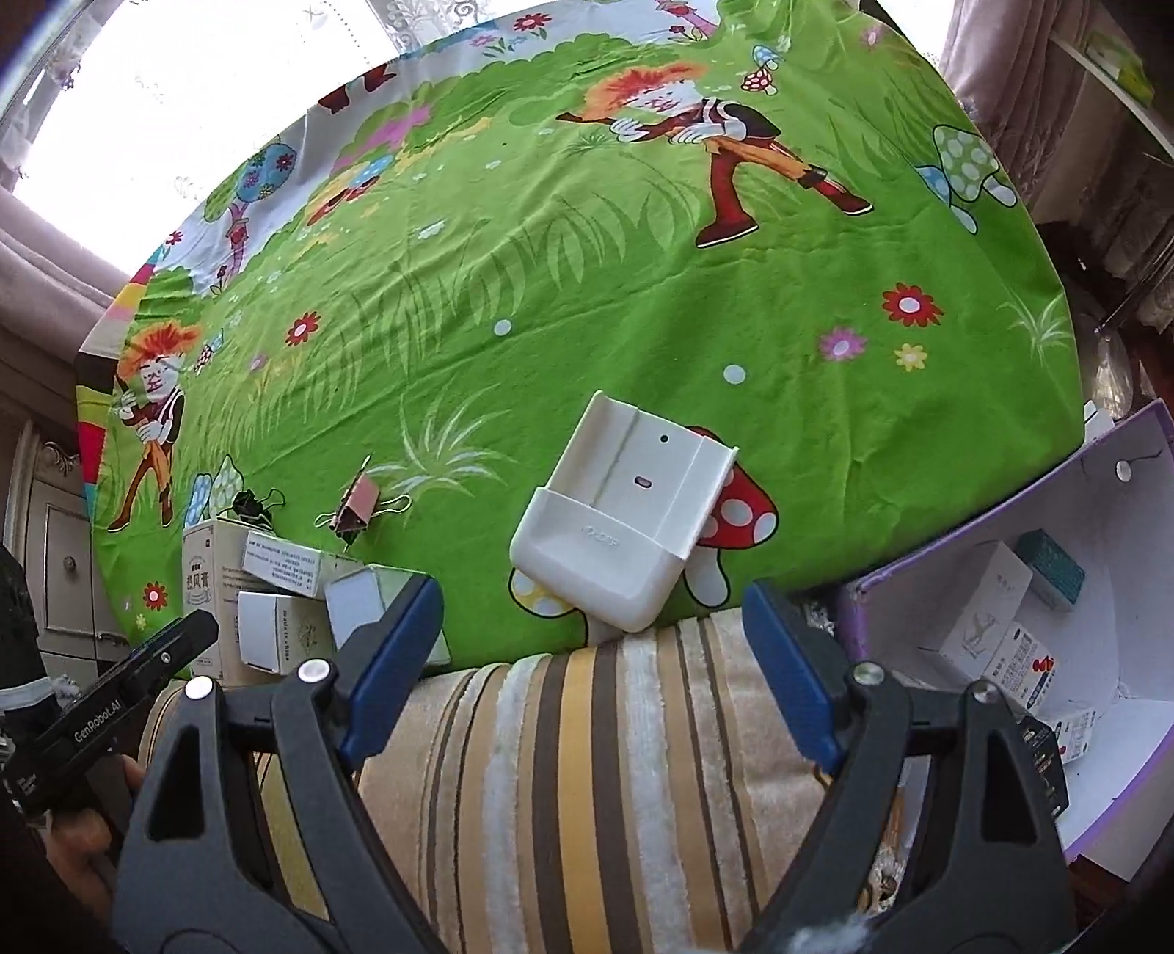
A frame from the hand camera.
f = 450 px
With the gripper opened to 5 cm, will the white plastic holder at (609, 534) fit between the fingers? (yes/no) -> no
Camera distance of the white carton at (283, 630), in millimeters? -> It's roughly 166 mm from the lens.
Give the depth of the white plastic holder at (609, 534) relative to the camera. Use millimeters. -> It's roughly 159 mm from the lens.
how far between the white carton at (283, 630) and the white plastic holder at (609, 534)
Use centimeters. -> Close to 16.4 cm.
